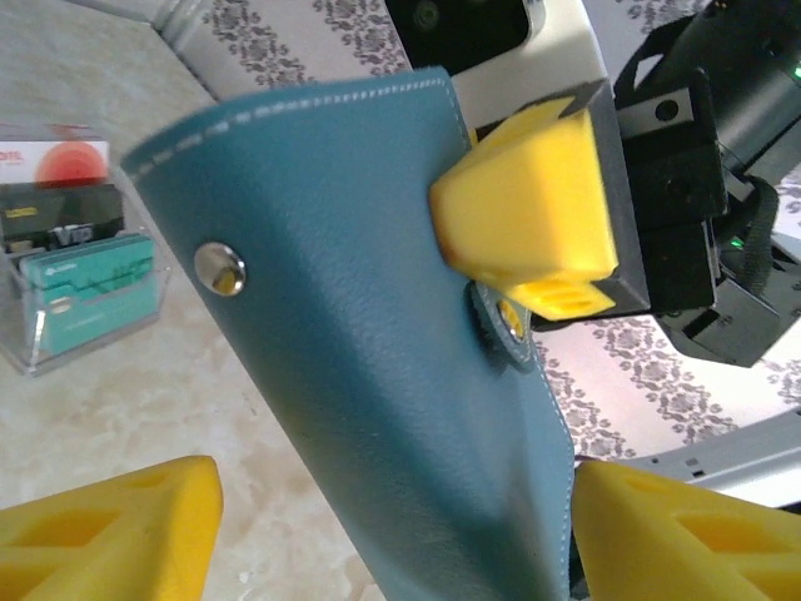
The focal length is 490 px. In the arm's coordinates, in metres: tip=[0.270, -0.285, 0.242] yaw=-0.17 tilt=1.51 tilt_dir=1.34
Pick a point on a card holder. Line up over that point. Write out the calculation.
Card holder: pixel (351, 338)
Going straight down, the gripper lands at: (396, 484)
Gap right in the image ≈ -0.034 m
Gap up in the image ≈ -0.011 m (measured parallel to the ground, though from here the point appears above the landing spot)
Image right, in the arm's axes = (cos(yaw), sin(yaw)) = (cos(-0.17), sin(-0.17)) = (0.986, -0.169)
Image up, in the arm's axes = (-sin(yaw), cos(yaw)) = (0.169, 0.986)
Move = gap right · image right + gap up · image up = -0.034 · (0.986, -0.169) + (-0.011) · (0.169, 0.986) = (-0.035, -0.005) m
Target = tip + move = (0.270, -0.285) + (-0.035, -0.005) = (0.235, -0.290) m
Distance to move = √((-0.035)² + (-0.005)²) = 0.035 m
Already lined up (within 0.02 m)? 0.035 ≥ 0.02, so no
